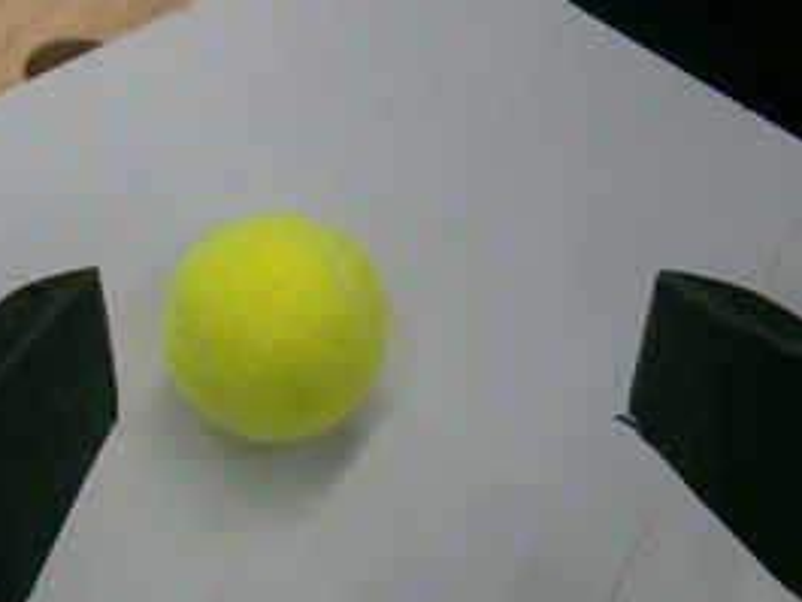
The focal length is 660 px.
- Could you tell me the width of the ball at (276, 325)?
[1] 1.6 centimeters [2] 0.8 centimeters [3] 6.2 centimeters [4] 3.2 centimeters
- 3
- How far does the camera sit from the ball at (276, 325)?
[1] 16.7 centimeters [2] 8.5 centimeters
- 1
